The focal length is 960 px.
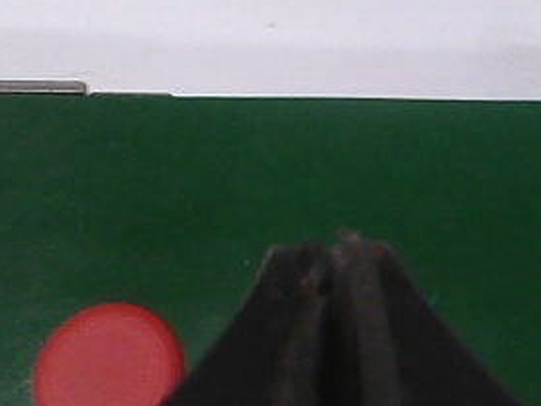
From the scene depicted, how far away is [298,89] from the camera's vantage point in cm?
46.0

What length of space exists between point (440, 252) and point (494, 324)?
32 mm

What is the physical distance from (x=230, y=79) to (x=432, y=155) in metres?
0.128

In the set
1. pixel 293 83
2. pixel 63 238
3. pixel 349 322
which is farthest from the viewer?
pixel 293 83

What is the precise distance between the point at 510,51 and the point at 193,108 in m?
0.186

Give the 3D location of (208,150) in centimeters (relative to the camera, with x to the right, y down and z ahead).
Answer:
(-2.4, -2.0, 36.8)

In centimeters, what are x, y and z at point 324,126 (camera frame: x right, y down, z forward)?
(2.1, -3.0, 37.4)

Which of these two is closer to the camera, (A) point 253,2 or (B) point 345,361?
(B) point 345,361

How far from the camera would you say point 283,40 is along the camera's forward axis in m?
0.472

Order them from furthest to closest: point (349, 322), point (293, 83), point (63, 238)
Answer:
1. point (293, 83)
2. point (63, 238)
3. point (349, 322)

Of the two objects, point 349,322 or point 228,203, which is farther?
point 228,203

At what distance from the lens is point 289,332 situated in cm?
9.5

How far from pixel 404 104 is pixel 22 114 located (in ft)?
0.485

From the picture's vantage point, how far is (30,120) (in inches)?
14.53

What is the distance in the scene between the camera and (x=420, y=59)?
18.52 inches

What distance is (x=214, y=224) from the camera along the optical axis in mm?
355

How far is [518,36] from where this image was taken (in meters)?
0.480

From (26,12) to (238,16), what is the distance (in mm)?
103

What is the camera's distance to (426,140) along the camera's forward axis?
0.373 metres

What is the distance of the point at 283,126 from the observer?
1.224 ft

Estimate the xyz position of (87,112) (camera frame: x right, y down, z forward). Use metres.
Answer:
(-0.070, -0.035, 0.372)

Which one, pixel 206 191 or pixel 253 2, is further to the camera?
pixel 253 2
